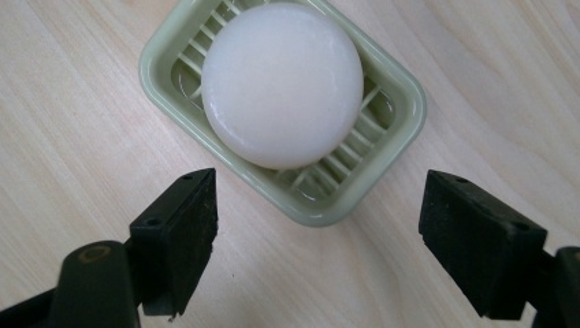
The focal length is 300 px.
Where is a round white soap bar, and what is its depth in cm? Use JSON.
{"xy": [282, 71], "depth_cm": 10.9}
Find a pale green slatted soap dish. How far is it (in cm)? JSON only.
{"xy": [316, 192], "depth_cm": 15.4}
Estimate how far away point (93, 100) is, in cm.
17.0
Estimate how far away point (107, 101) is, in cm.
17.0
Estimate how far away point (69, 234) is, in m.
0.179
